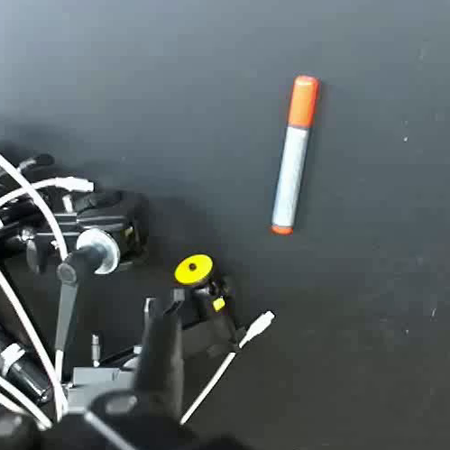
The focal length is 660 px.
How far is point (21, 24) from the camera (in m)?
0.54
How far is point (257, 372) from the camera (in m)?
0.65
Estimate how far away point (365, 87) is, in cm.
52.4
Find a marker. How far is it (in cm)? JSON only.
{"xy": [295, 156], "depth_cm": 54.6}
